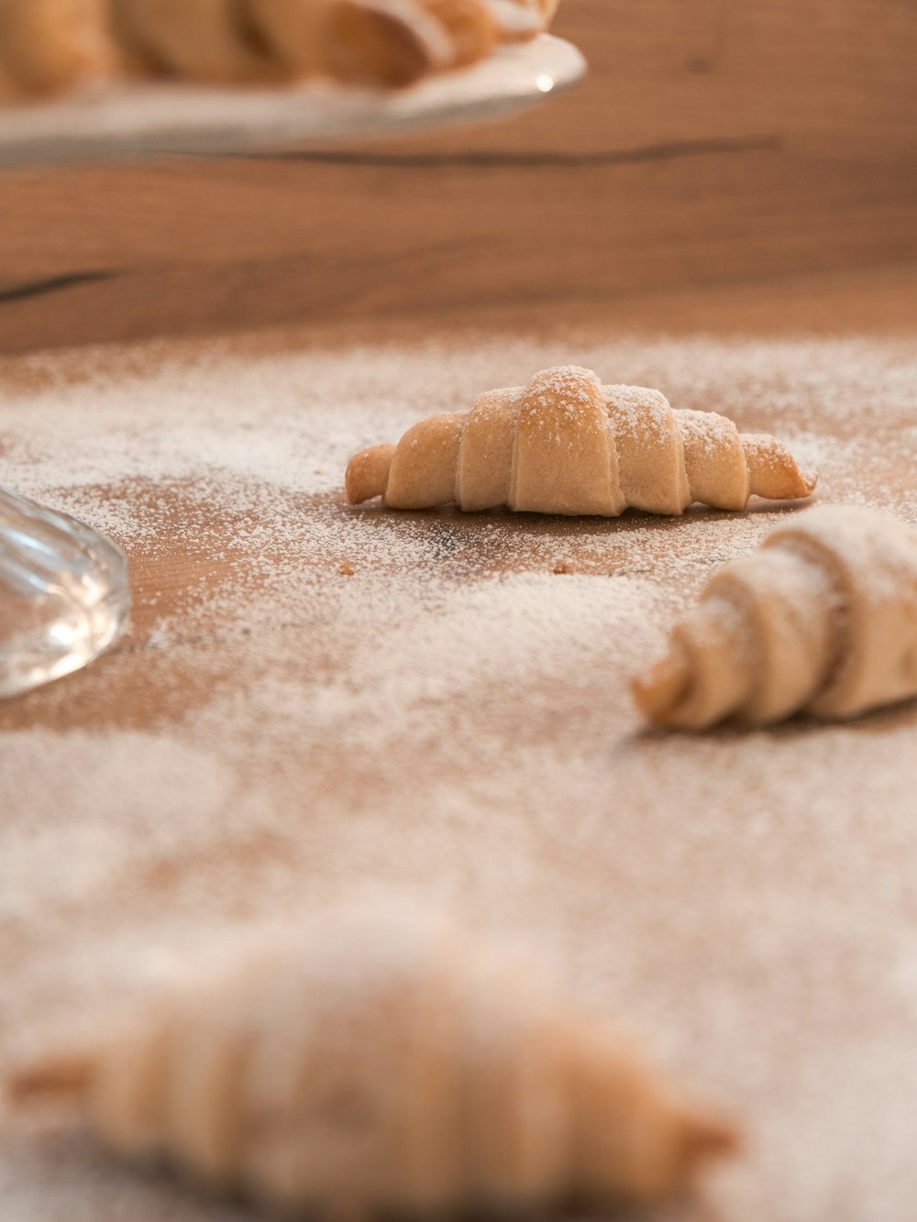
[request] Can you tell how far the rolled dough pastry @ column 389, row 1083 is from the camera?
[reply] 254 millimetres
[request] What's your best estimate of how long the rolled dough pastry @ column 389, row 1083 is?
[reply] 87 millimetres
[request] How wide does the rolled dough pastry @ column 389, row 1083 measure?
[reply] 37 millimetres
